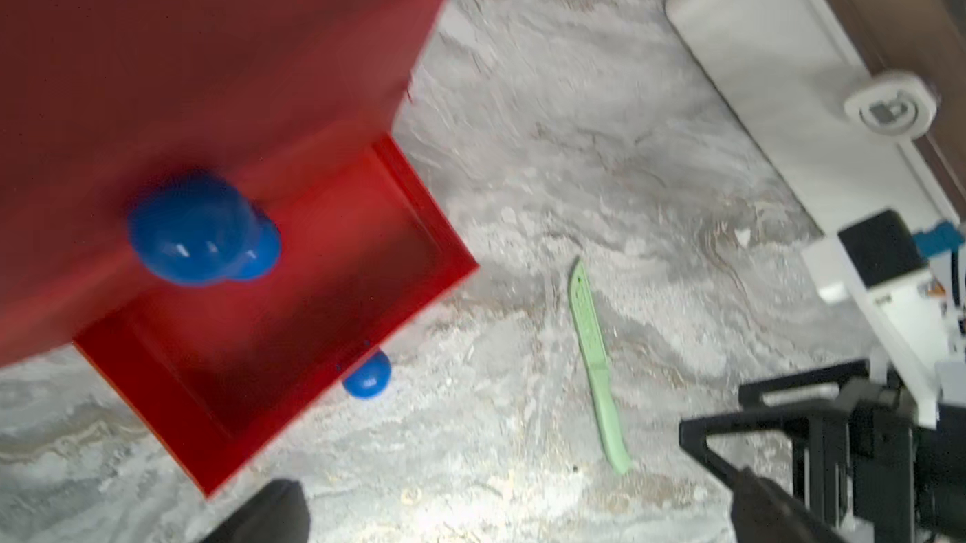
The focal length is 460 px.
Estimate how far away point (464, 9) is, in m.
0.364
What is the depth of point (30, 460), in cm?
26.1
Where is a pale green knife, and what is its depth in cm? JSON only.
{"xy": [582, 295], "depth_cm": 38.9}
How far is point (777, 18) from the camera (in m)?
0.358
